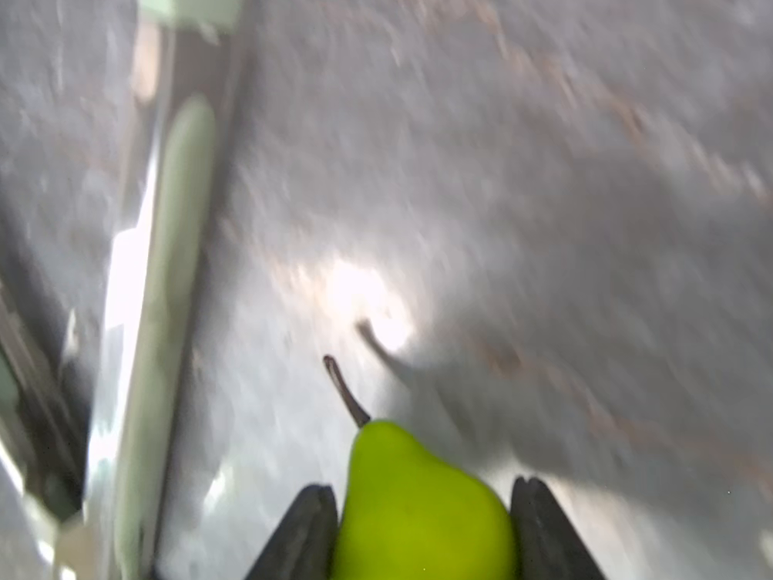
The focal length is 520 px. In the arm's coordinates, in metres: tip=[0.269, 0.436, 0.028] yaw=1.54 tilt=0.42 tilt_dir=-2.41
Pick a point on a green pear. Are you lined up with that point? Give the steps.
Green pear: at (418, 552)
Going straight down, the gripper lands at: (427, 508)
Error right in the image: about 0.005 m
Error up in the image: about 0.008 m (measured parallel to the ground, though from here the point appears below the landing spot)
Image right, in the arm's axes = (cos(yaw), sin(yaw)) = (cos(1.54), sin(1.54)) = (0.031, 1.000)
Image up, in the arm's axes = (-sin(yaw), cos(yaw)) = (-1.000, 0.031)
Move = error right * image right + error up * image up = 0.005 * (0.031, 1.000) + 0.008 * (-1.000, 0.031) = (-0.008, 0.005) m
Goal = tip + move = (0.269, 0.436) + (-0.008, 0.005) = (0.261, 0.441) m
Distance to move = sqrt((-0.008)^2 + 0.005^2) = 0.009 m
Lined up (within 0.02 m)? 0.009 < 0.02, so yes
